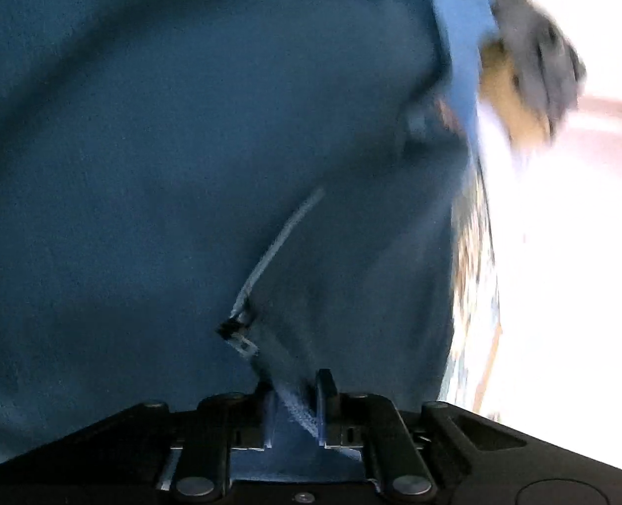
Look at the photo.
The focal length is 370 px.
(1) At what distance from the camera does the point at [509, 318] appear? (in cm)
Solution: 95.9
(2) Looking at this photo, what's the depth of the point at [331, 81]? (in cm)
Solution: 20.2
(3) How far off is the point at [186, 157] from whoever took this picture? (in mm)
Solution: 145
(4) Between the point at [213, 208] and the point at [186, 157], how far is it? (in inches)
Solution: 1.0
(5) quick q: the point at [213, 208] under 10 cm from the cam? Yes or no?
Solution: No
